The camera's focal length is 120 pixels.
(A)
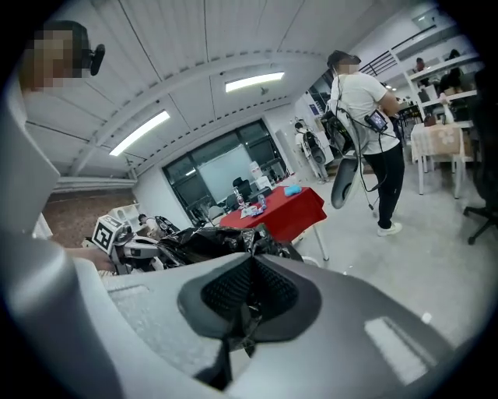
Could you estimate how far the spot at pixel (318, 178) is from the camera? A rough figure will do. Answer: Approximately 2.8 m.
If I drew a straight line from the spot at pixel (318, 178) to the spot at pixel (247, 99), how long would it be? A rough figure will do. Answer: Approximately 2.8 m.
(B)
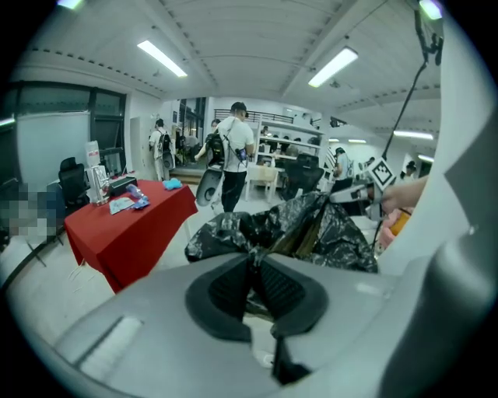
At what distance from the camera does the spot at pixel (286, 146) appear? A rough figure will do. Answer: Approximately 3.2 m.
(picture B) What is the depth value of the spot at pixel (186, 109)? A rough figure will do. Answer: Approximately 4.4 m.
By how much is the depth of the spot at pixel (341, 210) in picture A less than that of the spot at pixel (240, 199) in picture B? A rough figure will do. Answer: 1.1 m.
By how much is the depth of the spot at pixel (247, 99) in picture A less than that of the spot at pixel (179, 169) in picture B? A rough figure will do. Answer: 1.0 m.
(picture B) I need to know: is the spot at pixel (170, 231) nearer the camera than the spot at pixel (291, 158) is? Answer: Yep.
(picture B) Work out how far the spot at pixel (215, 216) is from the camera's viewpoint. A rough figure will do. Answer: Approximately 1.9 m.
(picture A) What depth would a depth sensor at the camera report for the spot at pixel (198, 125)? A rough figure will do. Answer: Approximately 2.7 m.
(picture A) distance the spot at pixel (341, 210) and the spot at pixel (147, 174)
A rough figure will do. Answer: Approximately 4.6 m.
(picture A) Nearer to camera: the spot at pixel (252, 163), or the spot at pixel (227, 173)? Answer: The spot at pixel (252, 163).
